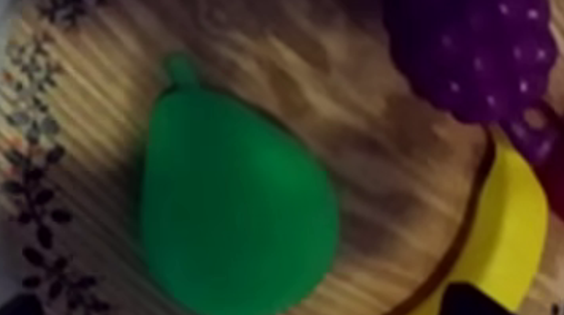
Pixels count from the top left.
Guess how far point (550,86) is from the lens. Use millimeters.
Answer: 257 mm
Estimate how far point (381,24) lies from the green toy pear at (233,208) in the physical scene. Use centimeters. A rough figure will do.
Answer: 10 cm
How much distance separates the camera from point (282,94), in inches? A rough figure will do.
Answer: 9 in
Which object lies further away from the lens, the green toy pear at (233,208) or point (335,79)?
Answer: point (335,79)
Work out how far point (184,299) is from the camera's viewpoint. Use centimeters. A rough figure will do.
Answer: 19 cm
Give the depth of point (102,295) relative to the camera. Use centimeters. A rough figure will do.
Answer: 22 cm
